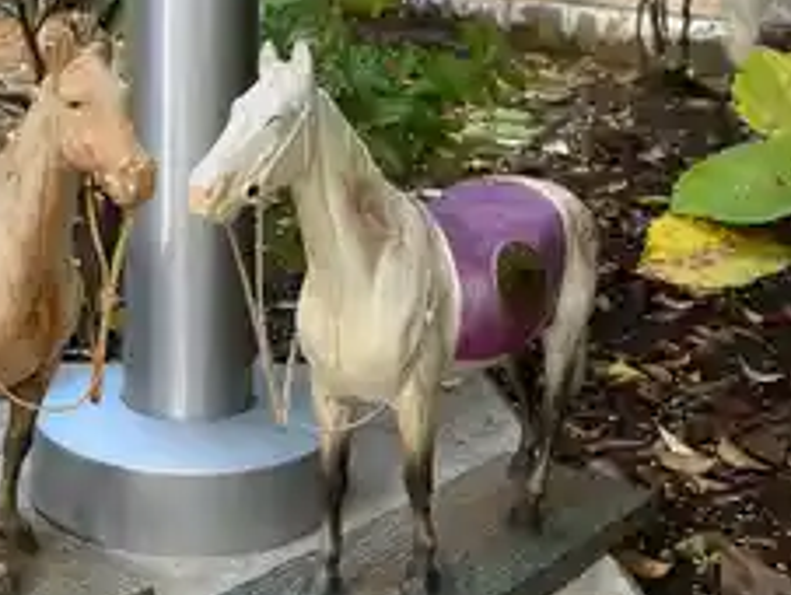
[request] Find the depth of the surface at (477, 215).
[reply] 1.14 m
[request] Checking: how far is the purple saddle cloth @ (502, 264) from my camera right now?
[reply] 1.13 m
[request] Is the surface at (309, 12) more than 0.99 m from where the picture was taken? Return a boolean.
[reply] true
[request] Need depth of the surface at (236, 313) from the camera.
[reply] 1.25 m
[request] Estimate depth: the surface at (768, 166).
[reply] 1.22 m
[request] Roughly how far is the purple saddle cloth @ (502, 264) from the surface at (236, 313) in the actual scene?
[reply] 0.18 m
[request] How far would I have to move to get from the surface at (477, 215) to the surface at (768, 166) in a straight line?
[reply] 0.18 m
